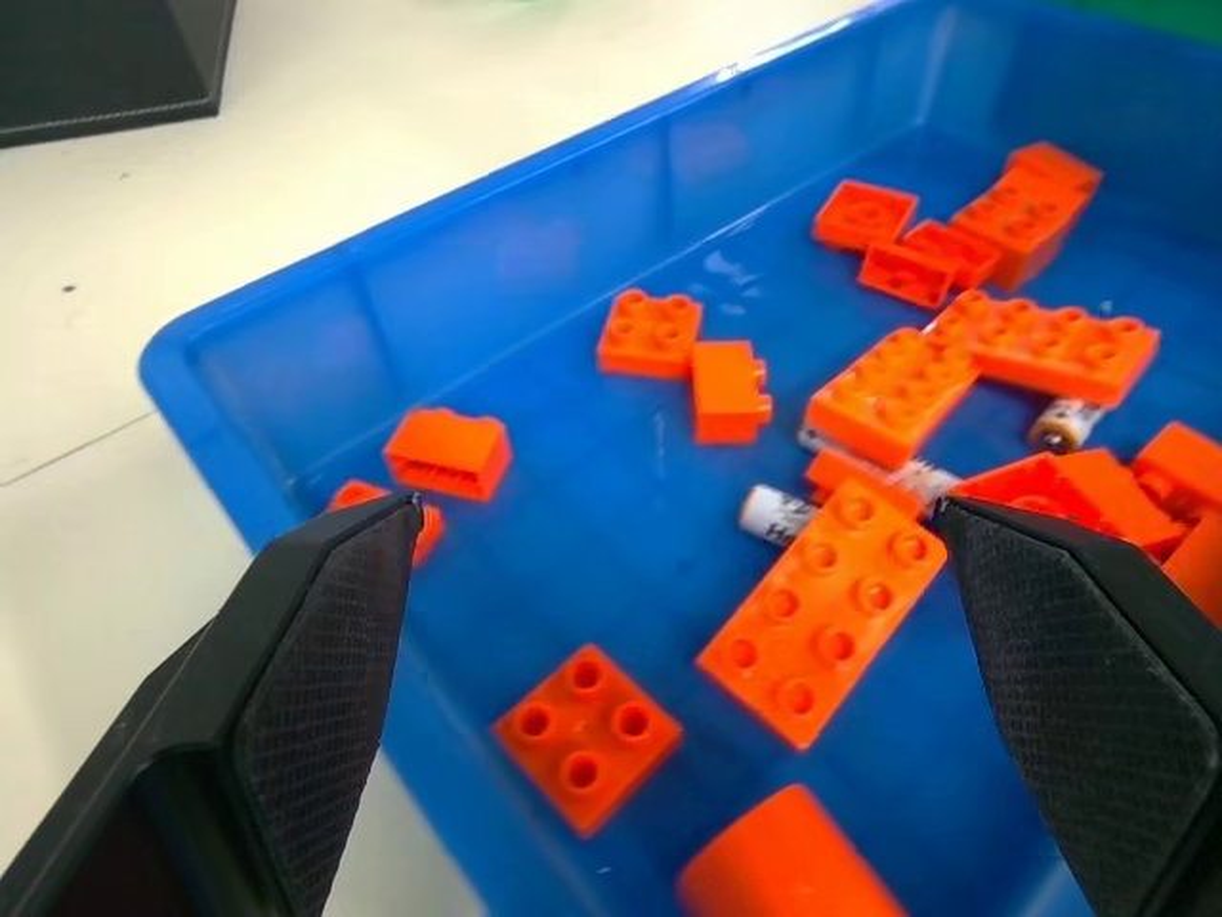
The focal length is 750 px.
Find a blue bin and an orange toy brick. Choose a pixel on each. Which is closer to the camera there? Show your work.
Blue bin: at (468, 304), depth ≈ 23.4 cm
Orange toy brick: at (587, 734), depth ≈ 16.2 cm
Depths: 16.2 < 23.4
Closer to the camera: orange toy brick
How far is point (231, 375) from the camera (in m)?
0.20
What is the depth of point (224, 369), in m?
0.19
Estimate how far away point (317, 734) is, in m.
0.07
